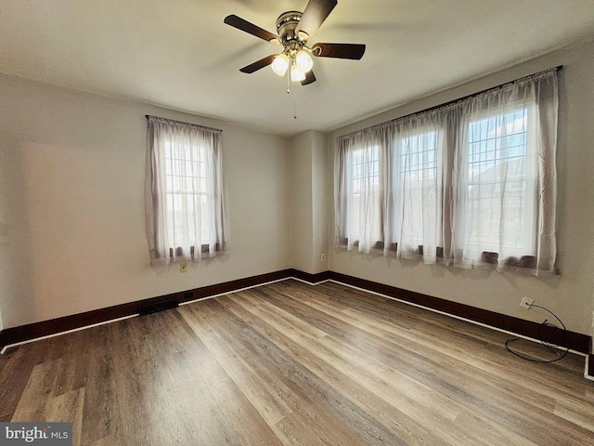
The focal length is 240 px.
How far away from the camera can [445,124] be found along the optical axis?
2703 mm

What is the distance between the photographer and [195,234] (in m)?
3.29

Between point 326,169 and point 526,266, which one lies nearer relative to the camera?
point 526,266

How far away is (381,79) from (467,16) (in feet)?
2.86

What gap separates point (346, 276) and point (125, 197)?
3327 millimetres

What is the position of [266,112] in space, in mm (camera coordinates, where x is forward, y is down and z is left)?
(3254, -1515, 416)

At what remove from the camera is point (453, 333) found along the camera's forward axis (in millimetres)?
2398

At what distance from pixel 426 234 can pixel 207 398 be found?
8.96 feet

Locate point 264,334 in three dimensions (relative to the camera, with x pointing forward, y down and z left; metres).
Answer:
(2.43, 1.14, 0.34)

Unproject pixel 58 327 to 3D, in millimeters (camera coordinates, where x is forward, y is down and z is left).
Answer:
(2480, 1097, 2510)

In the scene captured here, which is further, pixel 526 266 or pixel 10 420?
pixel 526 266

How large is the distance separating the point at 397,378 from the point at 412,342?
1.94ft

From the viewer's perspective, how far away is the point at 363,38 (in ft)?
6.18

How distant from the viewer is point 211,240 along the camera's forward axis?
3424 millimetres

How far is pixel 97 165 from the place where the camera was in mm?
2676

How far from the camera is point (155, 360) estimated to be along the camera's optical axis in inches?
79.4

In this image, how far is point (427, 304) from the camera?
2967mm

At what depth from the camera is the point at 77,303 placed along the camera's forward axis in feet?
8.47

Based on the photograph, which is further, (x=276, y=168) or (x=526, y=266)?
(x=276, y=168)

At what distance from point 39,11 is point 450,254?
4015 mm

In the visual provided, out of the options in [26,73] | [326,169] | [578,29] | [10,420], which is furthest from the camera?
[326,169]

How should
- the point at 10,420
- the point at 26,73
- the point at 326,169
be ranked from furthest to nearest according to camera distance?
the point at 326,169, the point at 26,73, the point at 10,420

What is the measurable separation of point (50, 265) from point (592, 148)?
5.11m
